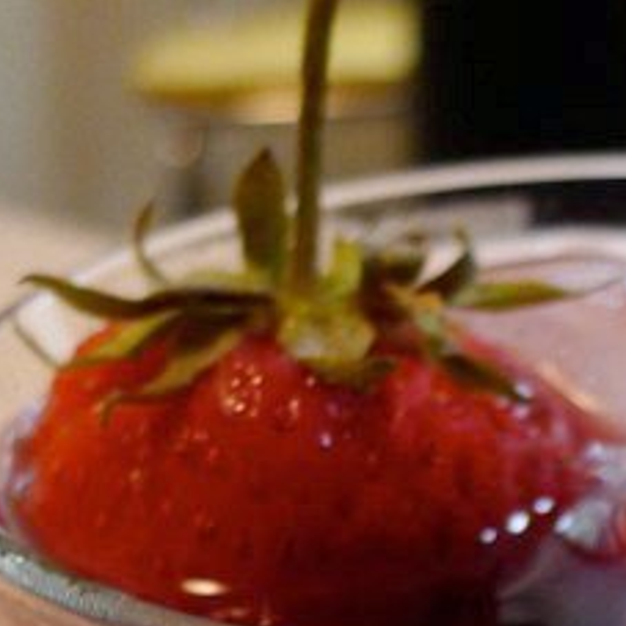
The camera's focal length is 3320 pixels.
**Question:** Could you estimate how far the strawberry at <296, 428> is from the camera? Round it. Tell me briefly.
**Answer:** Depth: 23 cm.

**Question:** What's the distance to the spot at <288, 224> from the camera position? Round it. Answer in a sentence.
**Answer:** The camera is 24 cm from the spot at <288, 224>.

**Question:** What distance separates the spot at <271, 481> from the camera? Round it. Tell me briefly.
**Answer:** 23 cm.

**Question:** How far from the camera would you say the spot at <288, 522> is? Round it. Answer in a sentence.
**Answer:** The depth is 23 cm.

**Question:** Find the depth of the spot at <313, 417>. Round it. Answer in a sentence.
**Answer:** It's 23 cm away.

